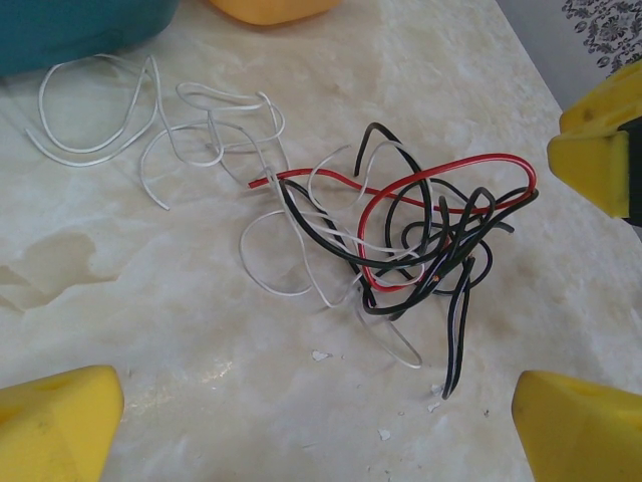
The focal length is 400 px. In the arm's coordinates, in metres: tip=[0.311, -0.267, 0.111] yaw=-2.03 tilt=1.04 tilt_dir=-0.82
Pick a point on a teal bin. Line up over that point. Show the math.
Teal bin: at (43, 32)
Spot straight below the gripper: (199, 413)
Error right in the picture ~ -0.095 m
Error up in the picture ~ 0.135 m
Picture right, in the arm's axes = (cos(yaw), sin(yaw)) = (cos(-2.03), sin(-2.03)) = (-0.443, -0.896)
Picture up, in the arm's axes = (-sin(yaw), cos(yaw)) = (0.896, -0.443)
Move = error right * picture right + error up * picture up = -0.095 * (-0.443, -0.896) + 0.135 * (0.896, -0.443) = (0.163, 0.025) m
Goal = tip + move = (0.311, -0.267) + (0.163, 0.025) = (0.474, -0.242) m
Distance to move = sqrt(0.163**2 + 0.025**2) = 0.165 m
Lined up before moving (within 0.02 m)? 0.165 >= 0.02, so no
